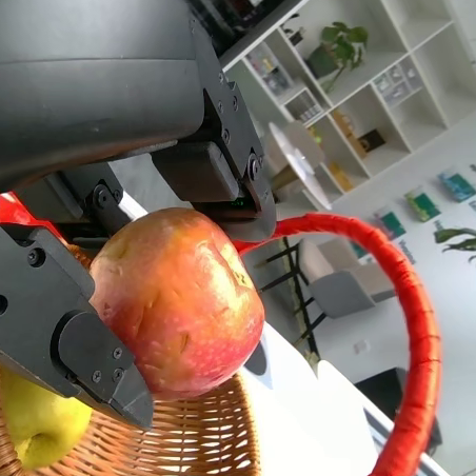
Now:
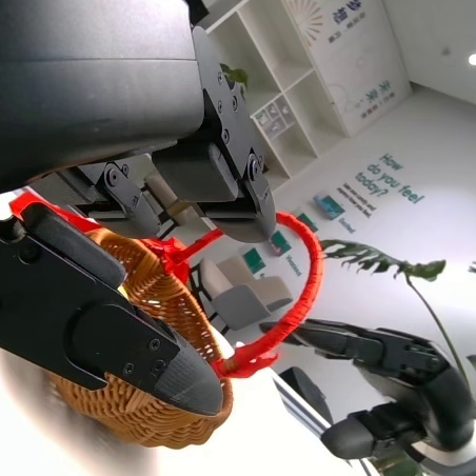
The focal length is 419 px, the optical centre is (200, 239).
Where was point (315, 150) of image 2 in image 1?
[445, 119]
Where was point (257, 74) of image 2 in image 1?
[380, 31]
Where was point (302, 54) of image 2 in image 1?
[439, 3]
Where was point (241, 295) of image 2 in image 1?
[342, 281]
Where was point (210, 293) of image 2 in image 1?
[307, 276]
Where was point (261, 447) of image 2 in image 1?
out of view
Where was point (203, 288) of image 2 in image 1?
[300, 270]
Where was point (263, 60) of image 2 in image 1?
[388, 15]
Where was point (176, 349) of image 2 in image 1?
on the gripper
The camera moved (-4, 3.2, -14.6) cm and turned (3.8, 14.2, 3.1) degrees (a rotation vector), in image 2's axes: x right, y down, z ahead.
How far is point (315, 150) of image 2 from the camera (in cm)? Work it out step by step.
Match in image 1: (445, 119)
Lens distortion: small
Without the rotation = (445, 119) rotated by (-3.8, -14.2, -3.1) degrees = (313, 150)
Disparity in x = 313 − 315 = -2 px, too small to triangulate
Depth ≈ 400.5 cm
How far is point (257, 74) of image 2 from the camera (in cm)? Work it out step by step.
Match in image 1: (380, 31)
Lens distortion: small
Without the rotation = (380, 31) rotated by (-3.8, -14.2, -3.1) degrees = (254, 71)
Disparity in x = 254 − 257 = -3 px, too small to triangulate
Depth ≈ 381.0 cm
